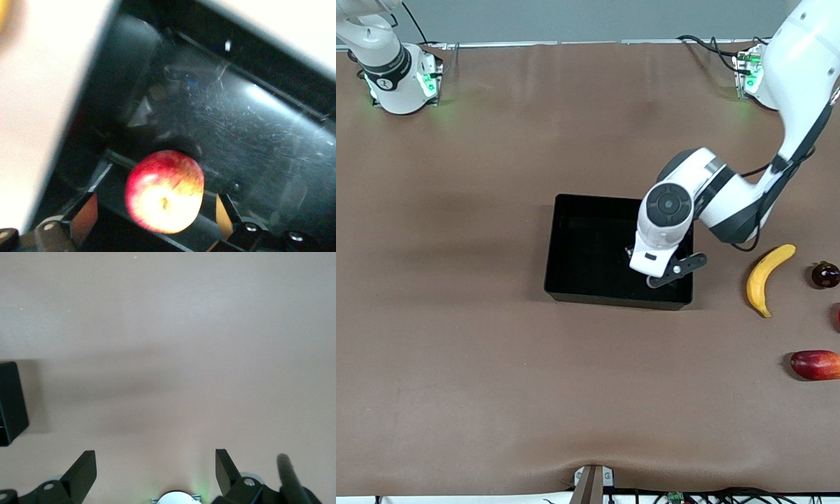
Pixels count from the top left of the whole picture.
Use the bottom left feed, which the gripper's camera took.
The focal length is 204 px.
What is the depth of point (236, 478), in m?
0.11
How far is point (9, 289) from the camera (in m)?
0.57
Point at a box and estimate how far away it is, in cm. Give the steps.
Position in the image: (10, 404)
Edges: (14, 362), (14, 439)
Span in pixels = 439 - 362 = 77 px
Real span ≈ 23.1 cm
Distance = focal length × real span / span in pixels = 204 × 23.1 / 77 = 61.2 cm
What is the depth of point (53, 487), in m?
0.10
